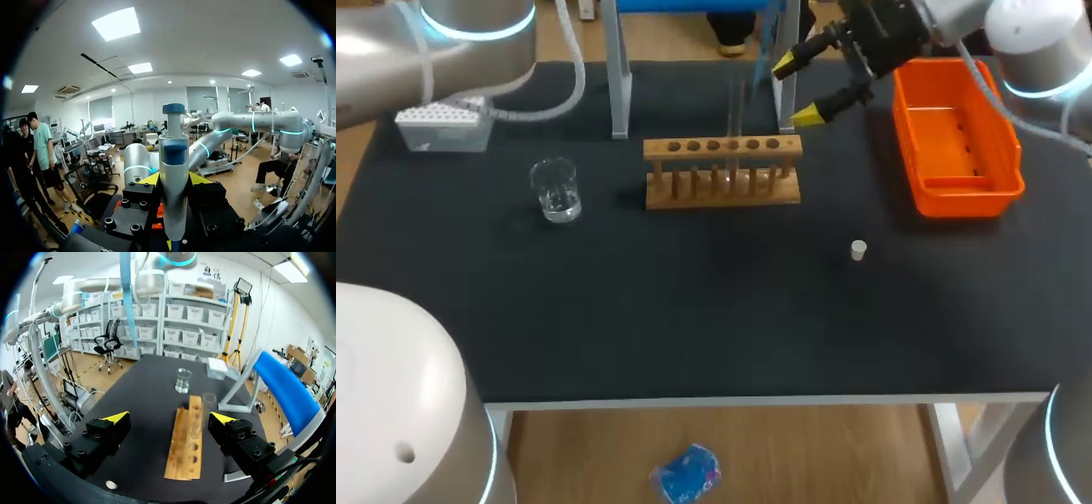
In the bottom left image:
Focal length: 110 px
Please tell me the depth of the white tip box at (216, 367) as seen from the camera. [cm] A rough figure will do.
About 57 cm
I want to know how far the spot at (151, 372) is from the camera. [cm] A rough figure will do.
About 59 cm
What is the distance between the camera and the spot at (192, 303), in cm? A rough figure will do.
About 181 cm
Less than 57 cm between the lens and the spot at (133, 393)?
Yes
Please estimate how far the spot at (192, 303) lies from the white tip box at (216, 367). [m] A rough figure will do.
About 1.84 m
